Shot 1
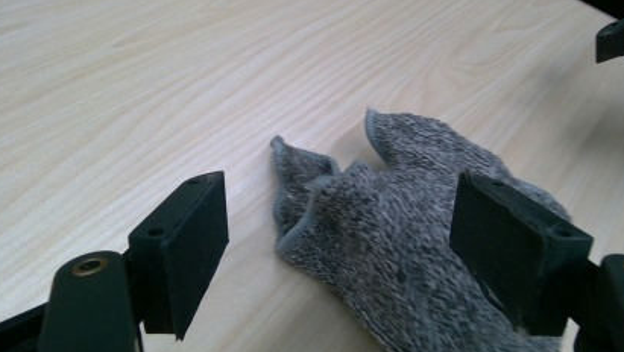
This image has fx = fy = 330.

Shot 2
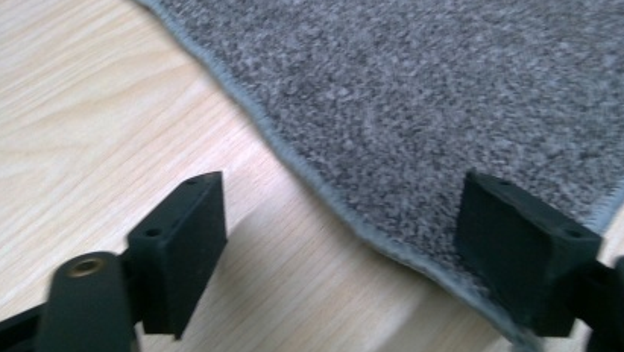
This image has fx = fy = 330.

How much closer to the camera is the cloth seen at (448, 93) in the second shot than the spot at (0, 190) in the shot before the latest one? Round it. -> 4 centimetres.
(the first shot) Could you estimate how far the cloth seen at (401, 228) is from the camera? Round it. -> ~15 centimetres.
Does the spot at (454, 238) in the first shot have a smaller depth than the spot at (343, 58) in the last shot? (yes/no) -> Yes.
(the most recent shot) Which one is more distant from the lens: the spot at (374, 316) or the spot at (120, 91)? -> The spot at (120, 91).
